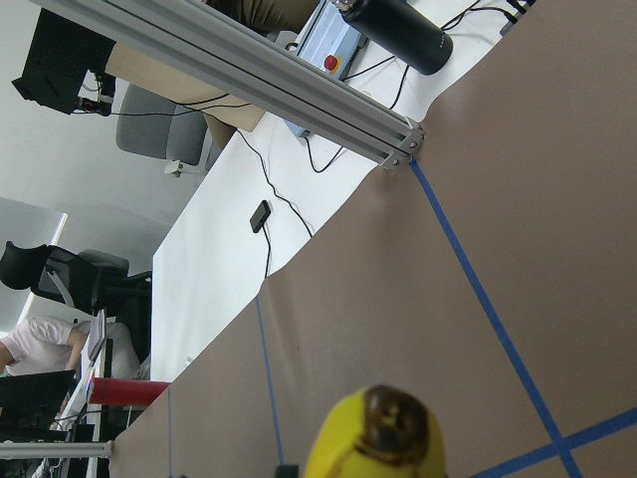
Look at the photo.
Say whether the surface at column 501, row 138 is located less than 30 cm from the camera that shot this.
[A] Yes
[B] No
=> [B]
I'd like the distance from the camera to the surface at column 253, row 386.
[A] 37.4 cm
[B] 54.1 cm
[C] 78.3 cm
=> [C]
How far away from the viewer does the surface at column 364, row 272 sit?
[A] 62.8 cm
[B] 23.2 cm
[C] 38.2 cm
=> [A]
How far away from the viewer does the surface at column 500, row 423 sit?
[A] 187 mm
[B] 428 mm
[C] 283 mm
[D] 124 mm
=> [B]
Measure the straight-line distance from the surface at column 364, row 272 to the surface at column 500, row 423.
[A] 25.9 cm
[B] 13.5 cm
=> [A]
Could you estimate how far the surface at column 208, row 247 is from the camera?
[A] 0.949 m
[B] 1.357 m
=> [B]
